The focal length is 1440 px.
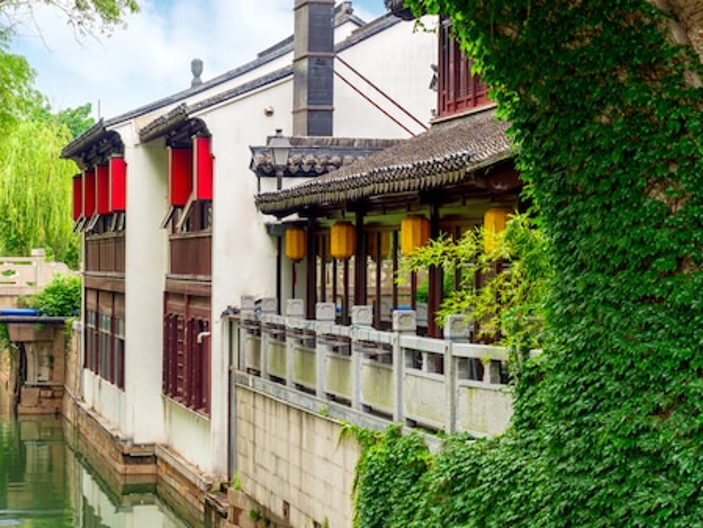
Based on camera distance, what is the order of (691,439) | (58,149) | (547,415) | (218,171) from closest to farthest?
(691,439) → (547,415) → (218,171) → (58,149)

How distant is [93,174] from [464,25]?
21.6 metres

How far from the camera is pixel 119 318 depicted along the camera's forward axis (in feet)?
85.6

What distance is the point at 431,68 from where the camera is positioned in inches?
885

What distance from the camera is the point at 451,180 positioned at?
12453mm

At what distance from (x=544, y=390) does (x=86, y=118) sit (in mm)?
66274

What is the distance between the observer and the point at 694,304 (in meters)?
6.78

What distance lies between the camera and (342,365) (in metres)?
14.0

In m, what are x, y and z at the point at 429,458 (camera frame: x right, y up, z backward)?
(0.60, -1.48, -10.98)

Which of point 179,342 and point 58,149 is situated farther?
point 58,149

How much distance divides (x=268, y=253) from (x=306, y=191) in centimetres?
300

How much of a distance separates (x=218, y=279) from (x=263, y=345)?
2.67 m

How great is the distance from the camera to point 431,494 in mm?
10477

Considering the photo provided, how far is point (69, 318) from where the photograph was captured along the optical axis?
111ft

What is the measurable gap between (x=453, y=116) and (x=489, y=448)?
9.08 meters

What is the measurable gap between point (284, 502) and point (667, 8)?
9.85 m

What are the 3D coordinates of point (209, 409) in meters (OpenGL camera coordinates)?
(-1.97, -2.01, -19.92)

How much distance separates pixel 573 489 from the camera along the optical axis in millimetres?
7801

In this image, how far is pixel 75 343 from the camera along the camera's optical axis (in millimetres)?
32360

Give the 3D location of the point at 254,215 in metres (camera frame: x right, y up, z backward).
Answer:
(-1.35, 0.68, -20.10)

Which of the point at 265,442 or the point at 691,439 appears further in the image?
the point at 265,442

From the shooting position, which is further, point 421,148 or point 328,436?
point 421,148

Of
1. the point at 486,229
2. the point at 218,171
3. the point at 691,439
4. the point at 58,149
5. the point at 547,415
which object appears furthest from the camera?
the point at 58,149
